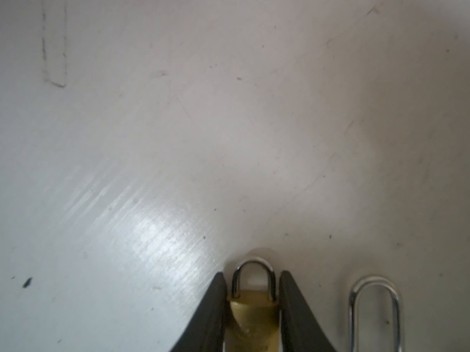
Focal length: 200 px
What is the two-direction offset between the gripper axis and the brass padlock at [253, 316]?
0.1 cm to the right / 0.2 cm down

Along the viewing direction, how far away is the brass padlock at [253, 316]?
8.4 cm

